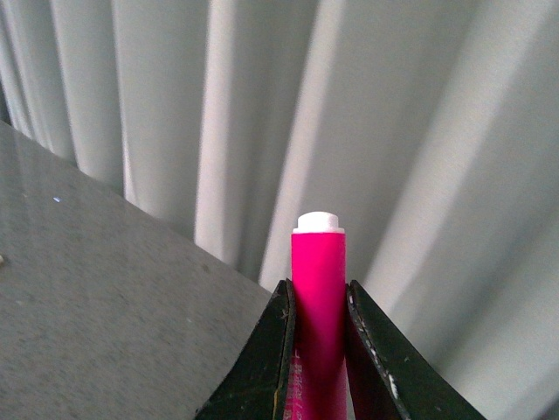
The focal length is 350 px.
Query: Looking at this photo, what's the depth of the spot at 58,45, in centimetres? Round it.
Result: About 52 cm
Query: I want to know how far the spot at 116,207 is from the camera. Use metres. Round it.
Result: About 0.55 m
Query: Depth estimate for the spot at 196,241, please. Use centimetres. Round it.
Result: About 50 cm
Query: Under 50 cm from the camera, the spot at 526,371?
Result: Yes
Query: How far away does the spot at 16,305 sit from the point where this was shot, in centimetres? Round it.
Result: About 37 cm
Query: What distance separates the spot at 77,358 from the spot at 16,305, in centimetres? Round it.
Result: About 10 cm
